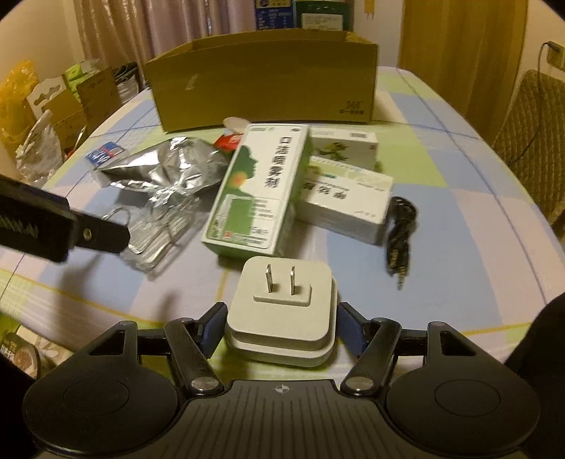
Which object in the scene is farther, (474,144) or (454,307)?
(474,144)

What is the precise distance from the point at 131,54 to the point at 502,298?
1.998 meters

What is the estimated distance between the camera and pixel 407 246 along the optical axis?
0.614 feet

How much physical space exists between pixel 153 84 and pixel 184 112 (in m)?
0.068

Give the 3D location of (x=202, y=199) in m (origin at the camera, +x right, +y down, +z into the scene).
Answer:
(-0.078, -0.043, 0.249)

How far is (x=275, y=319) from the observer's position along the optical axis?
4.57 inches

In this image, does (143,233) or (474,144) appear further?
(474,144)

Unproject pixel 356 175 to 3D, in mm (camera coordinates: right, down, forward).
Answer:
(68, -62, 228)

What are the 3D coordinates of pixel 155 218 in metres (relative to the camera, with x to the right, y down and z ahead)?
(-0.109, -0.022, 0.207)

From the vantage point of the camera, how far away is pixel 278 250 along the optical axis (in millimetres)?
177

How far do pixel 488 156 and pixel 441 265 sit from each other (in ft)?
0.917

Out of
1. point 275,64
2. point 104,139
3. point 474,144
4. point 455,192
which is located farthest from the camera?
point 104,139

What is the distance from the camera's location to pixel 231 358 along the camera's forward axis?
0.153 m

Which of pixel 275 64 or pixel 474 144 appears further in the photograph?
pixel 474 144

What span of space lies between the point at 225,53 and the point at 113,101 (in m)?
1.249

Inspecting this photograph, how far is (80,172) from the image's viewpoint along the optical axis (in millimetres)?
324

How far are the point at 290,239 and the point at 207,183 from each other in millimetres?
87

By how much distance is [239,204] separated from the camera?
18.3 cm

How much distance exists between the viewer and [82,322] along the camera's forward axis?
0.167 meters

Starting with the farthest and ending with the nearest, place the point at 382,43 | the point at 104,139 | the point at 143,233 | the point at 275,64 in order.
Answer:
the point at 382,43 → the point at 104,139 → the point at 275,64 → the point at 143,233

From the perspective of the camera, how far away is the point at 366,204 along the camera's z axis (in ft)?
0.657

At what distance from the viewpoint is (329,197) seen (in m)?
0.211

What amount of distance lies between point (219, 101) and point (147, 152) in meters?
0.154
